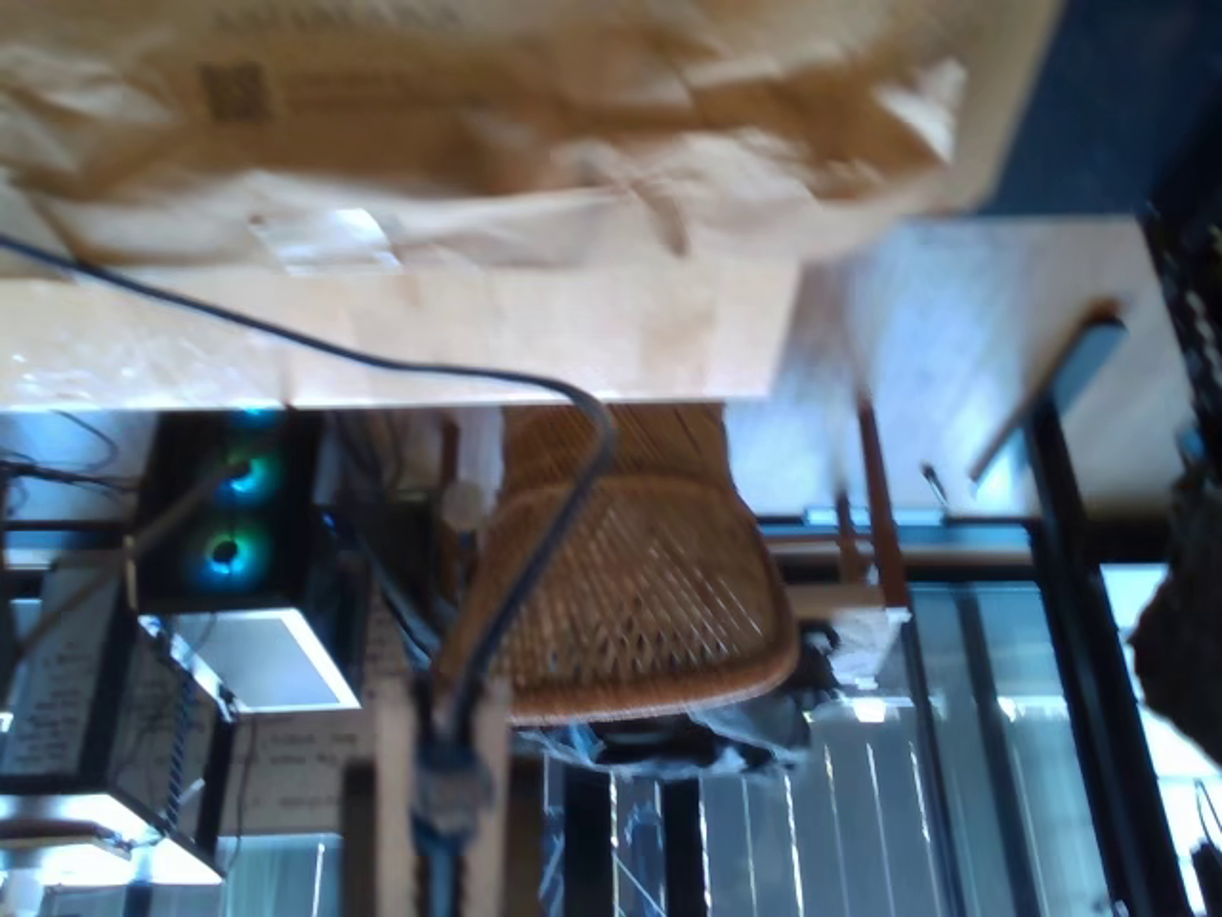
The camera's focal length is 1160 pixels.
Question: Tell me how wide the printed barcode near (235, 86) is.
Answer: Approximately 23 mm

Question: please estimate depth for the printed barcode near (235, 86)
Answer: Approximately 440 mm

